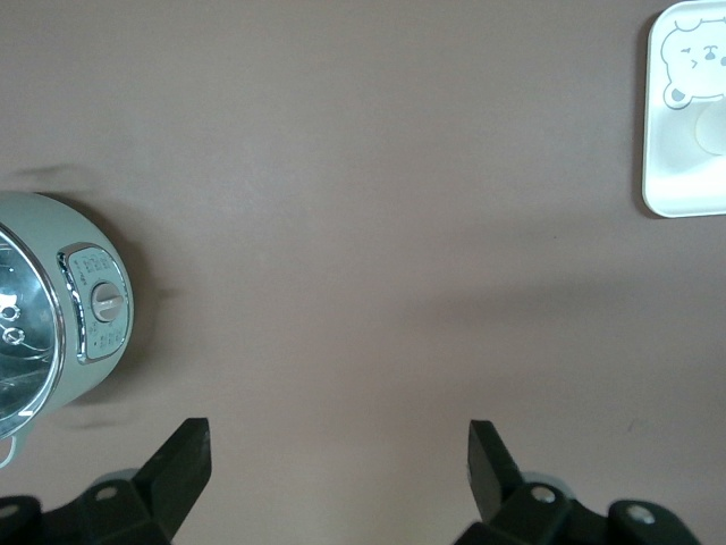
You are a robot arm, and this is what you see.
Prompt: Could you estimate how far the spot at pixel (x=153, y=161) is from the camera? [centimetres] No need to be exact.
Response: about 50 centimetres

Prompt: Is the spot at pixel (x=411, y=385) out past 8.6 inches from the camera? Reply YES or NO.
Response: YES

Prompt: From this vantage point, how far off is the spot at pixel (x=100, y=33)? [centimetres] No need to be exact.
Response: about 48 centimetres

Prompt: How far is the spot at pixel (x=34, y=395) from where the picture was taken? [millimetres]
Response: about 434 millimetres

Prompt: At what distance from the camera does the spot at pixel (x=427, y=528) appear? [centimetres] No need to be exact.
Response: about 58 centimetres

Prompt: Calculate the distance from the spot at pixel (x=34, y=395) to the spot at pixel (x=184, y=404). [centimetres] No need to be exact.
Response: about 16 centimetres

